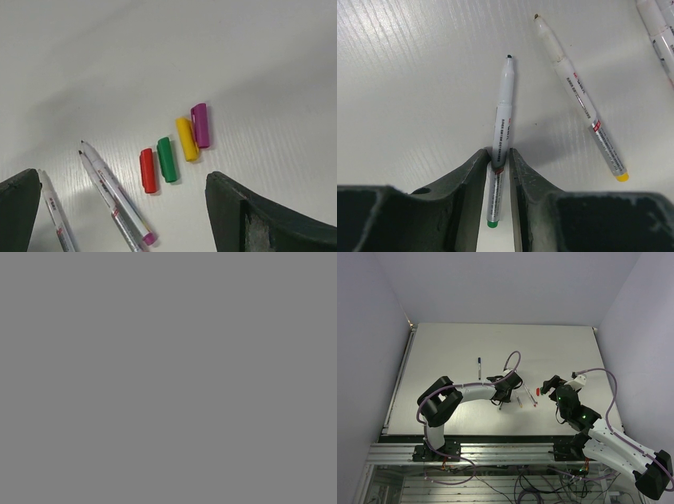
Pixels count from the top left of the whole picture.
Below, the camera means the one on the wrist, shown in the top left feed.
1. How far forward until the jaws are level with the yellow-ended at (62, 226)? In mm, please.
54mm
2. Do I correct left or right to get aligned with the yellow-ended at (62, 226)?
left
